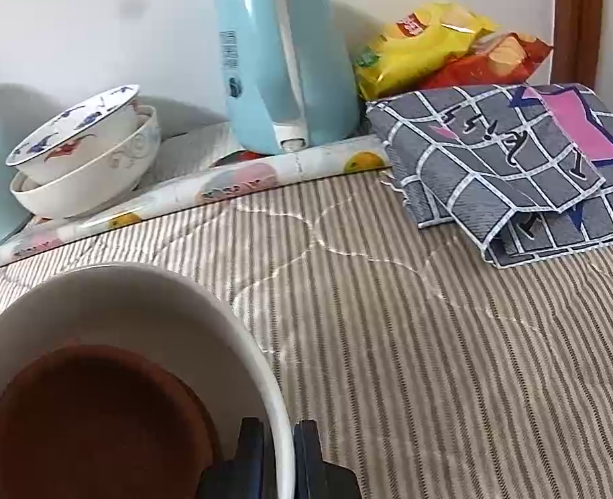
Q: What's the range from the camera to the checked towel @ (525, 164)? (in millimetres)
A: About 327 mm from the camera.
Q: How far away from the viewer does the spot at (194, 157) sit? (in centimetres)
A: Depth: 48.6 cm.
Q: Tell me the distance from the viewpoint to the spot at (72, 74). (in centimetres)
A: 46.3 cm or so.
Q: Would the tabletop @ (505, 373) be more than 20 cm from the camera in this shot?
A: Yep
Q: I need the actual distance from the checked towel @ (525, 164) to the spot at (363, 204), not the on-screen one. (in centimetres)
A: About 15.4 cm apart.
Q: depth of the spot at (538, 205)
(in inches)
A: Somewhere near 11.1 in.
